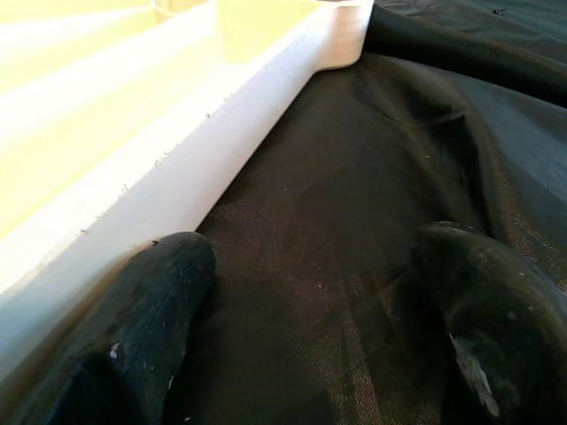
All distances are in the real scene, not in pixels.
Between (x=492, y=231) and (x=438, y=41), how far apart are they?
138mm

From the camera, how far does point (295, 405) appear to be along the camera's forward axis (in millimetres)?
83

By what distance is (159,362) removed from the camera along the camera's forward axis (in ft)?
0.219

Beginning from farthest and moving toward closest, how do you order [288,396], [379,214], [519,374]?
[379,214] → [288,396] → [519,374]

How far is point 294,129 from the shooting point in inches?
6.62

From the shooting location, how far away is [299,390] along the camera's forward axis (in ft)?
0.279

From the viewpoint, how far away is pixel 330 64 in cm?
19.9

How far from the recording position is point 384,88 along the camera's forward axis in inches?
7.65

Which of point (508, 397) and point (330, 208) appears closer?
point (508, 397)

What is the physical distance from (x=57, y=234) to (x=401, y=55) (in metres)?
0.212

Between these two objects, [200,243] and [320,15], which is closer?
[200,243]

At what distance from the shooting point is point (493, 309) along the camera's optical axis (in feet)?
0.218

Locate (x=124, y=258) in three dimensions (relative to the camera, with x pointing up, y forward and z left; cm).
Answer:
(-1.2, 8.2, 3.6)

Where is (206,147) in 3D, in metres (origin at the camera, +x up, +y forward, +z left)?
(0.017, 0.100, 0.021)

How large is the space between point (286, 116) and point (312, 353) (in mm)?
117

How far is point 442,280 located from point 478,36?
0.188m

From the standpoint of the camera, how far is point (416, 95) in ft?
0.586

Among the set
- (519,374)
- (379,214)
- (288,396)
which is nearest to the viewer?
(519,374)

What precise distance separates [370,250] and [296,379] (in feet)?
0.157

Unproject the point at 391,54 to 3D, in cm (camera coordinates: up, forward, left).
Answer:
(9.4, 21.9, -6.6)

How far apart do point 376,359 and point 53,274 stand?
74 millimetres

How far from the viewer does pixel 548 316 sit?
57 mm
